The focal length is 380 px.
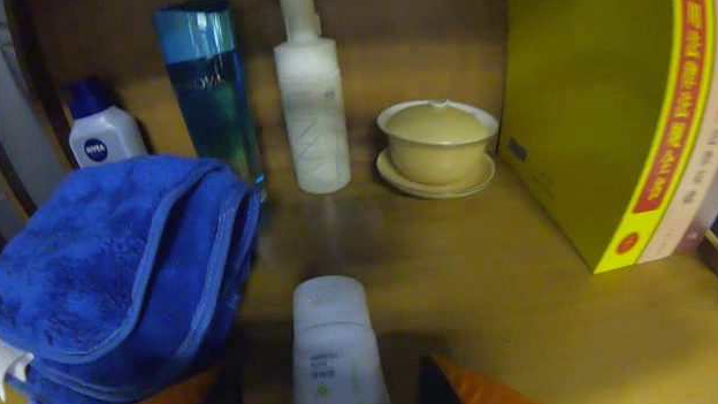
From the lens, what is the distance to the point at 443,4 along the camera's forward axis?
9.95 inches

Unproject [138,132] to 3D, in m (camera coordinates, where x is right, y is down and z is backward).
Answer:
(-0.181, -0.069, -0.271)

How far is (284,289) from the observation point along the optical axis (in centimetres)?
22.8

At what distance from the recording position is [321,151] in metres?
0.292

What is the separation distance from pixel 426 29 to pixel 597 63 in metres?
0.137

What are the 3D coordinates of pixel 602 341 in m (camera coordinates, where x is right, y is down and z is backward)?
(0.149, 0.091, -0.177)

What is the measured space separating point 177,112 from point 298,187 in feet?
0.428

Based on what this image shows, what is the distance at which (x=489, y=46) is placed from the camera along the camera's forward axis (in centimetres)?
27.9

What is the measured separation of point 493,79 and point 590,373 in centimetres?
26.9

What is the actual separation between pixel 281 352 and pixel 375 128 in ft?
0.717

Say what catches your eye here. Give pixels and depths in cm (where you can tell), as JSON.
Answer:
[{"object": "tall blue bottle", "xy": [208, 83]}, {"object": "folded blue towel", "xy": [116, 279]}, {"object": "yellow box", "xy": [594, 71], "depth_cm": 18.4}, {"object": "white pump bottle", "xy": [310, 94], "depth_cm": 26.0}, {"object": "saucer", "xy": [436, 190], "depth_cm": 29.2}, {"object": "dark blue cap", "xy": [88, 97], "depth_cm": 23.3}]

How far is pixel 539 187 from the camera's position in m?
0.287

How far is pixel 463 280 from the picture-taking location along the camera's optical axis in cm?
22.8

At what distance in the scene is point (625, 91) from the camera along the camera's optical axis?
16.1 centimetres

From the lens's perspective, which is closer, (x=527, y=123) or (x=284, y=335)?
(x=284, y=335)

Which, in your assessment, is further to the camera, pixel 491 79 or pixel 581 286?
pixel 491 79

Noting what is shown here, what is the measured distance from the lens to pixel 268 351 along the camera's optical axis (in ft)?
0.620

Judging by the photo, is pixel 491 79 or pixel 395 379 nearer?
pixel 395 379
